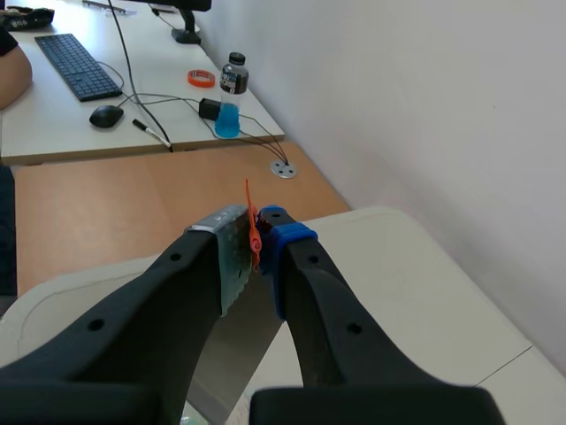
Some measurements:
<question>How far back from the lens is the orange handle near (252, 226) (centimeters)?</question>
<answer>Roughly 12.3 cm from the viewpoint.</answer>
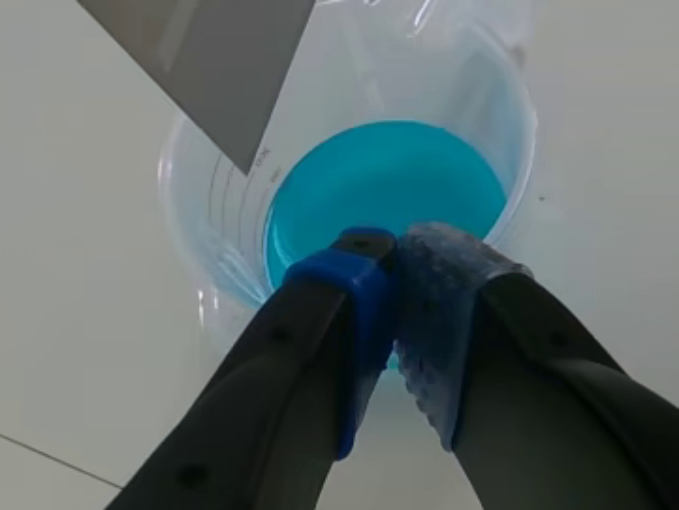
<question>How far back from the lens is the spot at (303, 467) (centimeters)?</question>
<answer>Roughly 9.0 cm from the viewpoint.</answer>
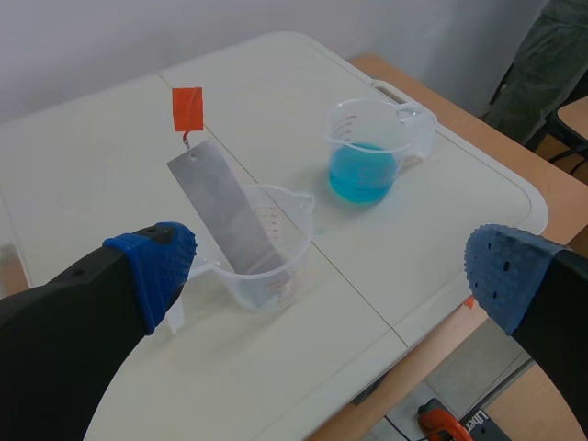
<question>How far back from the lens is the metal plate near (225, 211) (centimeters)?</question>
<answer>Roughly 30.5 cm from the viewpoint.</answer>
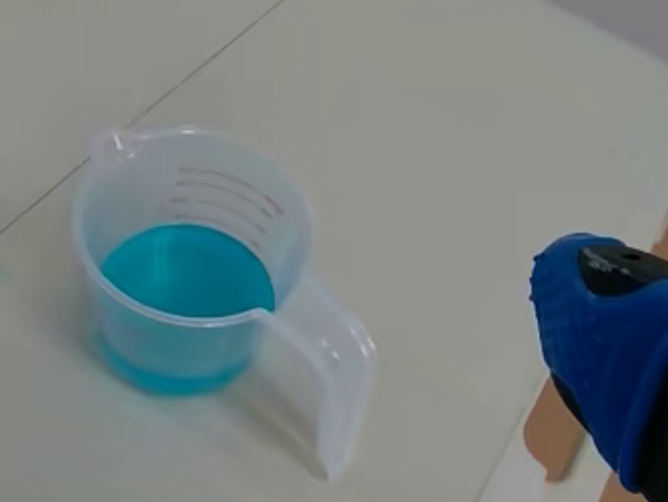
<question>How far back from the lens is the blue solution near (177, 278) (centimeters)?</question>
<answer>Roughly 35.4 cm from the viewpoint.</answer>
